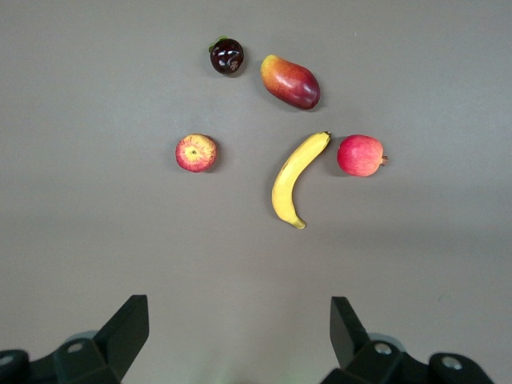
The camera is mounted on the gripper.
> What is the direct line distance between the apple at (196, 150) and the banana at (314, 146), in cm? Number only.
21.2
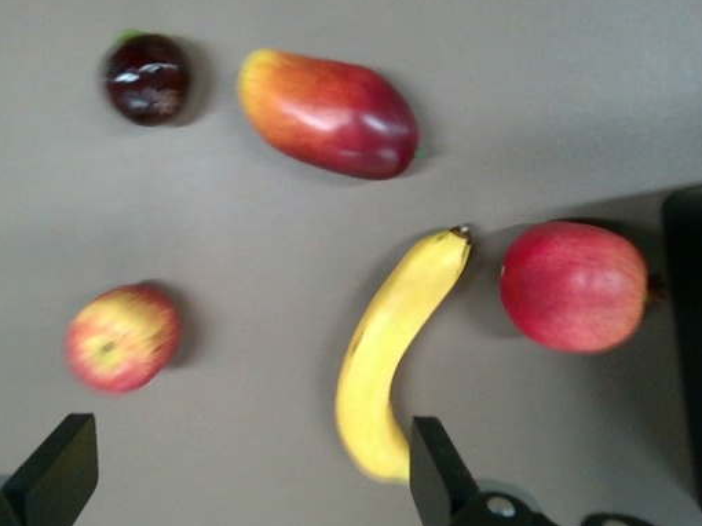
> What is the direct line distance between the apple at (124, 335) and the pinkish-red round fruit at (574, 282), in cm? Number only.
27.7
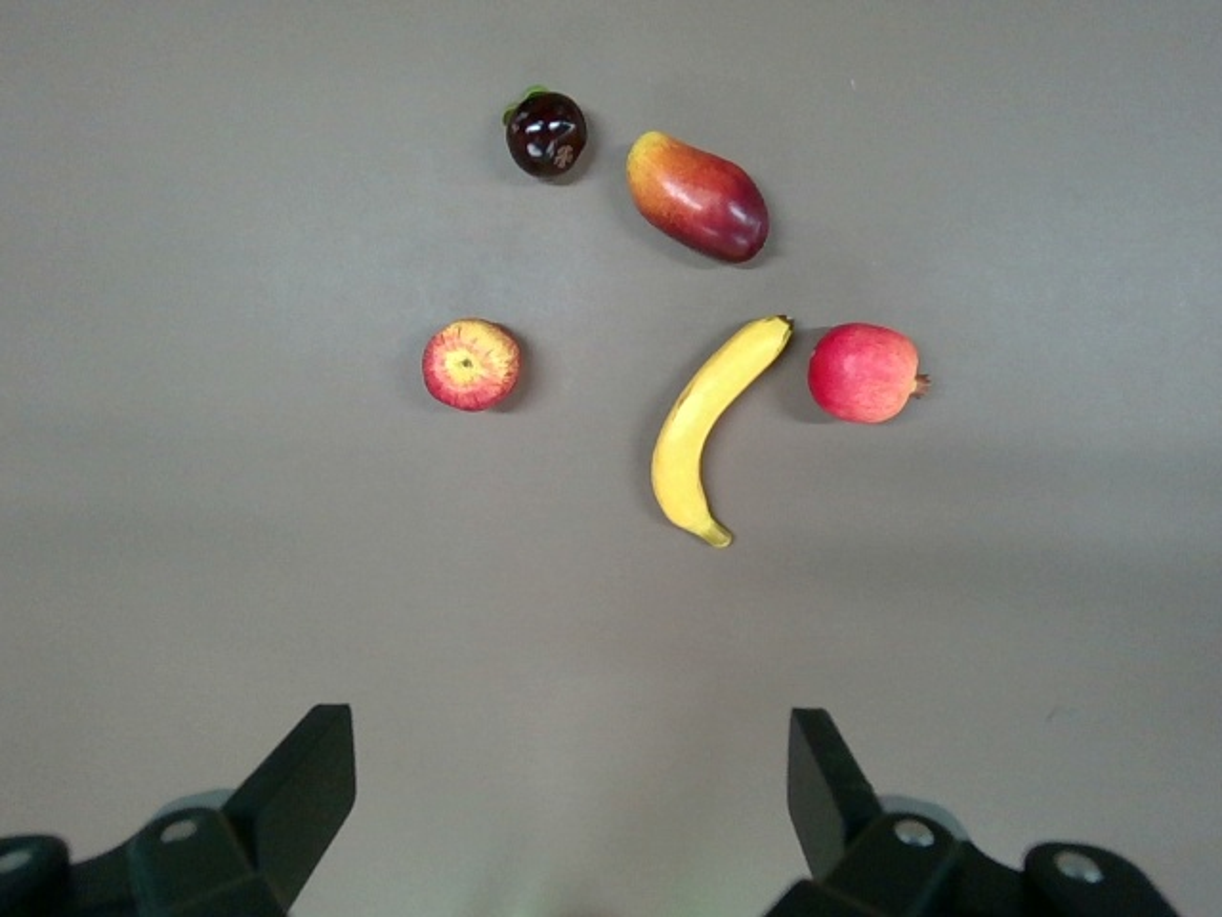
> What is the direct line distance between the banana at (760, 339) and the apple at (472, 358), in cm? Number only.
21.8
